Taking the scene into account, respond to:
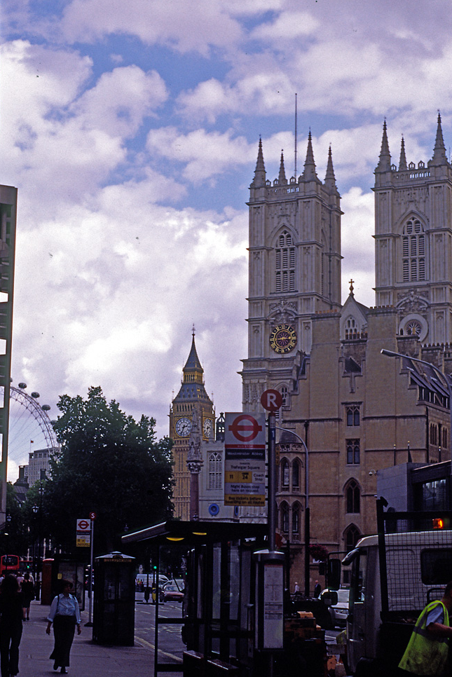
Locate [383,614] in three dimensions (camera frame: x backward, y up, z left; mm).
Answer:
(-11920, -2915, -1663)

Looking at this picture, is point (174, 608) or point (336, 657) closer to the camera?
point (336, 657)

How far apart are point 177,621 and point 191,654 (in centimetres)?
55

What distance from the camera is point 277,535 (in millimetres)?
18617

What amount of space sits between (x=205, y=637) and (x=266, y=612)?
3.54 meters

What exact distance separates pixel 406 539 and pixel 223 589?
4970 mm

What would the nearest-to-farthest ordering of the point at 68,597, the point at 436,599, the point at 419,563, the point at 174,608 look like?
the point at 436,599 → the point at 419,563 → the point at 68,597 → the point at 174,608

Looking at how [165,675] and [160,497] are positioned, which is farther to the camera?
[160,497]

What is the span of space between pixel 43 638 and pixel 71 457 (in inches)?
1870

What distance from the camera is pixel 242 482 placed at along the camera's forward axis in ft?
49.2

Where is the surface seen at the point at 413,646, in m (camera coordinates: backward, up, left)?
(-9.92, -2.70, -1.64)

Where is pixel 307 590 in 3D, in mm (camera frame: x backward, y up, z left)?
(-49861, -11107, -3584)

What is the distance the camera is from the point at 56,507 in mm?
75846

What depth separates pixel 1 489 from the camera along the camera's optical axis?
2886 inches

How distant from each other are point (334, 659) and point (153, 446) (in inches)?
2521

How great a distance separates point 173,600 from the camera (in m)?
75.2

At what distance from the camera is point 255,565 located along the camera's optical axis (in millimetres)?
15143

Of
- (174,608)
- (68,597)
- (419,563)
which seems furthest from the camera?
(174,608)

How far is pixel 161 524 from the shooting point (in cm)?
1654

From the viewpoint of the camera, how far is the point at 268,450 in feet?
44.5

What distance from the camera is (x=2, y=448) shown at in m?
71.6

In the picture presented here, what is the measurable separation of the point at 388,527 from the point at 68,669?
28.4 feet

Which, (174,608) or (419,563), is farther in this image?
(174,608)
